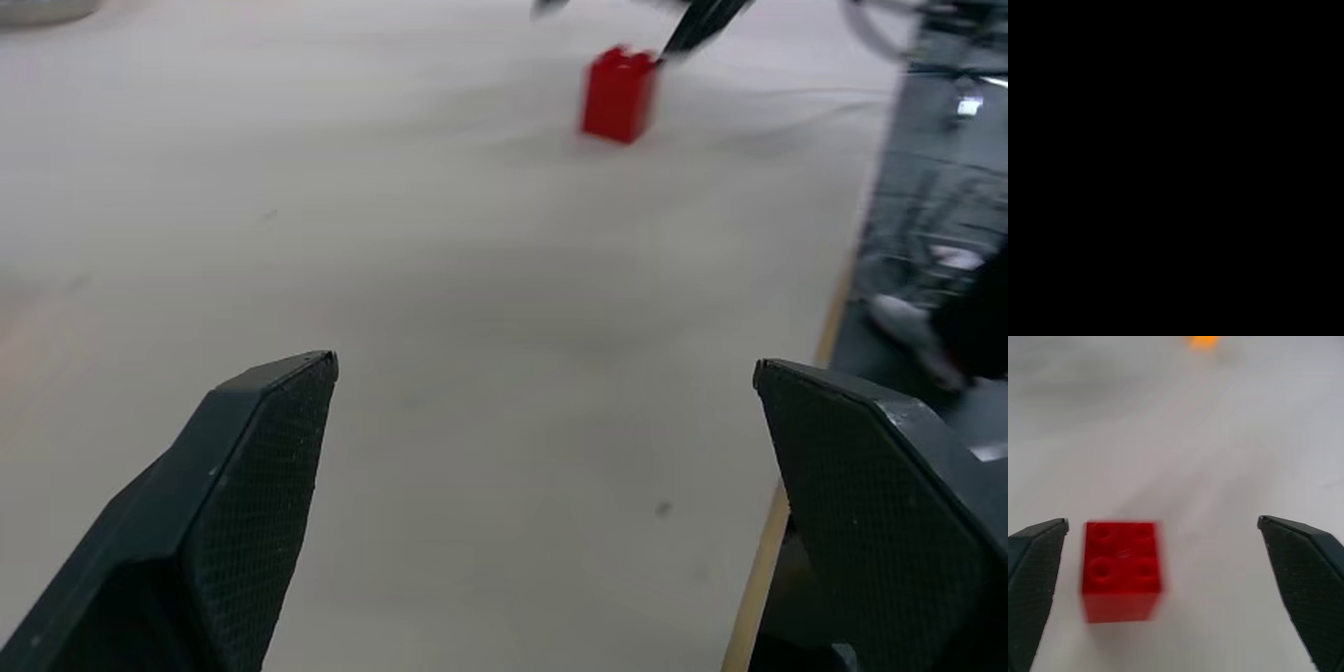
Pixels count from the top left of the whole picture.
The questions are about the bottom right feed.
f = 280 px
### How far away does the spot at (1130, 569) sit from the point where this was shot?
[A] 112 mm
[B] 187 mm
A

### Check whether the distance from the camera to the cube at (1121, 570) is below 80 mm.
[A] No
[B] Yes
A

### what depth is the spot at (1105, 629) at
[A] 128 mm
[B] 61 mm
A

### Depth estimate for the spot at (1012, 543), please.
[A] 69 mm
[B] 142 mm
A

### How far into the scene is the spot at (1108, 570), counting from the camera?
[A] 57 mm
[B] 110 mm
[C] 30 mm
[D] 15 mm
B

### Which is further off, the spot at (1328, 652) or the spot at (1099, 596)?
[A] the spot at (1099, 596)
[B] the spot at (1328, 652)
A

